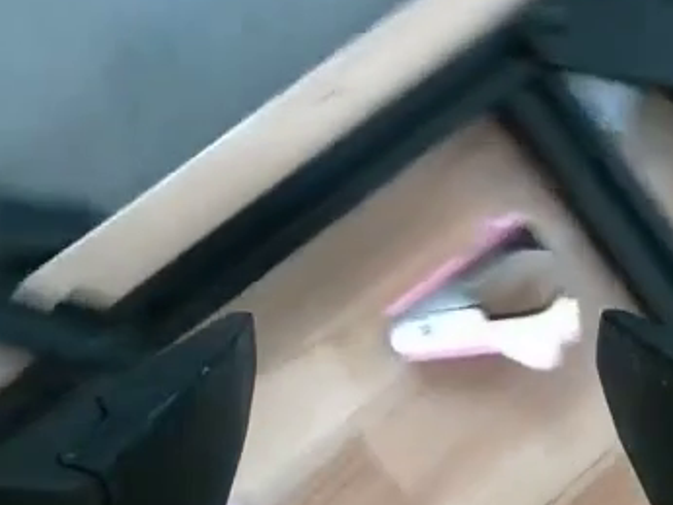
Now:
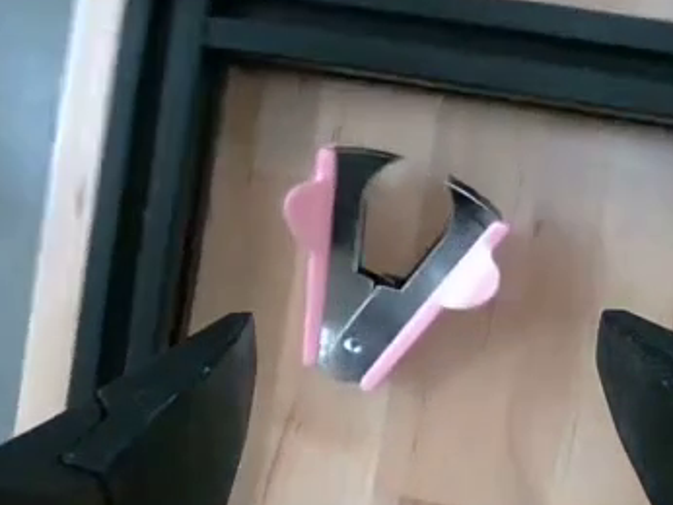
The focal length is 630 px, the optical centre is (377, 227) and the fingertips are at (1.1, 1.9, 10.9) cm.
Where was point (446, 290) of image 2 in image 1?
[508, 343]
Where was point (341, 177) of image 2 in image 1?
[513, 236]
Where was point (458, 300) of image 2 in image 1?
[514, 354]
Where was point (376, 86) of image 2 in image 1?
[555, 198]
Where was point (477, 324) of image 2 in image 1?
[495, 376]
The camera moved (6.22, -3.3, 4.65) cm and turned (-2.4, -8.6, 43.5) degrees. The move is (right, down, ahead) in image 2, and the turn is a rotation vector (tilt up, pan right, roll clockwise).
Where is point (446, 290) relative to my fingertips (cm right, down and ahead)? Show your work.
In image 1: (508, 343)
Lens distortion: small
Corrected for the turn = (508, 343) rotated by (2.4, 8.6, -43.5) degrees = (638, 161)
Shift in x = 638 − 446 = 192 px
Pixels from centre = 638 − 377 = 261 px
Depth = (focal length × move right − pixels from centre × move ahead) / shift = (630 × 6.22 − 261 × 4.65) / 192 = (3918.6 − 1213.65) / 192 = 2704.95 / 192 = 14.1 cm
Right of the camera = (x − centre x) × depth / focal length = (446 − 377) × 14.1 / 630 = 1.5 cm
Down from the camera = (y − centre y) × depth / focal length = (290 − 227) × 14.1 / 630 = 1.4 cm
From the fingertips = (right, down, depth) − fingertips = (1.5, 1.4, 14.1) − (1.1, 1.9, 10.9) = (0.4, -0.5, 3.2) cm
Would closing now pinch that exact spot? no
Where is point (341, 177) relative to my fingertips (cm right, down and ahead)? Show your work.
In image 1: (513, 236)
Lens distortion: small
Corrected for the turn = (513, 236) rotated by (2.4, 8.6, -43.5) degrees = (565, 76)
Shift in x = 565 − 341 = 224 px
Pixels from centre = 565 − 377 = 188 px
Depth = (focal length × move right − pixels from centre × move ahead) / shift = (630 × 6.22 − 188 × 4.65) / 224 = (3918.6 − 874.2) / 224 = 3044.4 / 224 = 13.6 cm
Right of the camera = (x − centre x) × depth / focal length = (341 − 377) × 13.6 / 630 = -0.8 cm
Down from the camera = (y − centre y) × depth / focal length = (177 − 227) × 13.6 / 630 = -1.1 cm
From the fingertips = (right, down, depth) − fingertips = (-0.8, -1.1, 13.6) − (1.1, 1.9, 10.9) = (-1.9, -3.0, 2.7) cm
Would closing now pinch that exact spot? no
